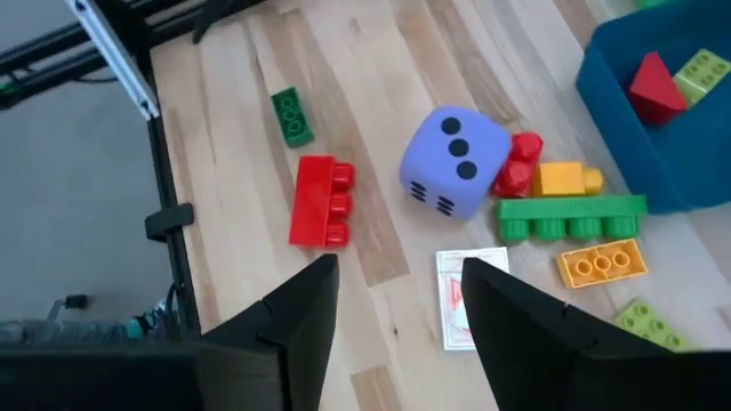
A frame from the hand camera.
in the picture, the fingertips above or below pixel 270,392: Above.
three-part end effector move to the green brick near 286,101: Left 10 centimeters, up 2 centimeters, forward 34 centimeters.
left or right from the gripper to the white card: Right.
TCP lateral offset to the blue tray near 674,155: Right 29 centimeters.
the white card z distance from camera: 34 centimeters.
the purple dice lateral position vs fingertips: Right 7 centimeters.
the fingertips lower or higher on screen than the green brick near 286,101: Lower.
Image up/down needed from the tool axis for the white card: Down.
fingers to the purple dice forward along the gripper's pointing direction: 22 centimeters.
